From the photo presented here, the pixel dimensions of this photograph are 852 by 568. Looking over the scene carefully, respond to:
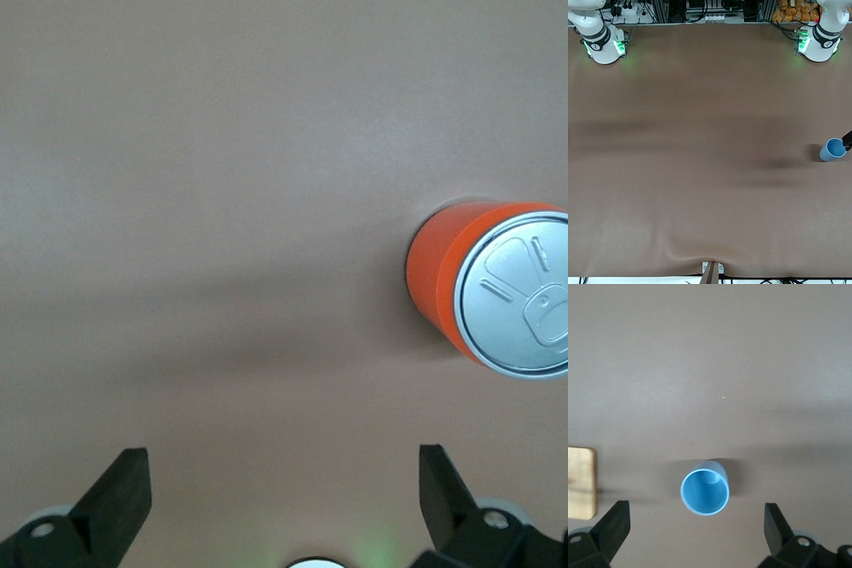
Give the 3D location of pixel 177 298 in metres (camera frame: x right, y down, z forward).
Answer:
(-0.149, 0.021, 0.661)

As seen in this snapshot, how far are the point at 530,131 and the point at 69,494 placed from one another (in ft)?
2.83

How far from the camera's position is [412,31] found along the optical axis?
0.56 metres

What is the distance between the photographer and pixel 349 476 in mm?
692

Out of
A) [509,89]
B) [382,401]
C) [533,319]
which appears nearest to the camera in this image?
[533,319]

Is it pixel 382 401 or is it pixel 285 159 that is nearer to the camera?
pixel 285 159

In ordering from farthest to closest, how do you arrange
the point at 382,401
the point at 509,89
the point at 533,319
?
the point at 382,401, the point at 509,89, the point at 533,319

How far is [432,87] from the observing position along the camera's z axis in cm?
57.5

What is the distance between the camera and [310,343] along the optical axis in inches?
25.86

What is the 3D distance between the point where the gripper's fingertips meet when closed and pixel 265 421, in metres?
0.54

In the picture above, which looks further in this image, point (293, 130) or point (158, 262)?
point (158, 262)

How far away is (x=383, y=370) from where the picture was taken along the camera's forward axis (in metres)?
0.66

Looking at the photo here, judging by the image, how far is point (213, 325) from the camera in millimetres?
664

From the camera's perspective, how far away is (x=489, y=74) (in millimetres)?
566

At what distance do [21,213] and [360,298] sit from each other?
1.595ft

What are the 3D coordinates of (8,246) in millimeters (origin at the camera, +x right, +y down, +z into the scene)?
(-386, -52, 667)

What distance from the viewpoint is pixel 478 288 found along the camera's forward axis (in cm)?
42.3

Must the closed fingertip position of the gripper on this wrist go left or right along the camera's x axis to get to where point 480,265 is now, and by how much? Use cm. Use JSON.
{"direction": "right", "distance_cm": 18.5}

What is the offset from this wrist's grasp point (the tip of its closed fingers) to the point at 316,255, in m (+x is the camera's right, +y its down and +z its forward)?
(0.045, -0.100, 0.467)

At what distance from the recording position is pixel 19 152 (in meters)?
0.64

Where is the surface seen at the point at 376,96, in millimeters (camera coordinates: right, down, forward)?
(120, -242, 584)

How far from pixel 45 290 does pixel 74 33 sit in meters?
0.35

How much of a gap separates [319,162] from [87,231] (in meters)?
0.33

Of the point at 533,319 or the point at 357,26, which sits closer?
the point at 533,319

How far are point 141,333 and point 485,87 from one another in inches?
22.63

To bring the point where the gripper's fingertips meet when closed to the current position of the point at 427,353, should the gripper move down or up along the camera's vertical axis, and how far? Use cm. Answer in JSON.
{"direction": "down", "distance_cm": 3.9}

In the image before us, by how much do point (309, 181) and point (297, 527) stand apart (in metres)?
0.53
